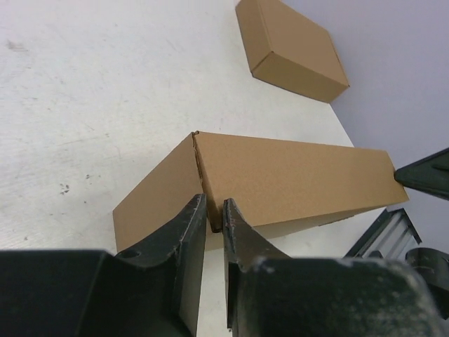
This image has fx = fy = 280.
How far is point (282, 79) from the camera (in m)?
0.551
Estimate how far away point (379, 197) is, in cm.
25.2
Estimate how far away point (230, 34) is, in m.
0.537
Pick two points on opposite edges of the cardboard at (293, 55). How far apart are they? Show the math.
True size ~ 28.3 cm
Endpoints: (238, 21), (346, 88)
Apparent size = sqrt((346 - 238)**2 + (88 - 21)**2) = 127 px
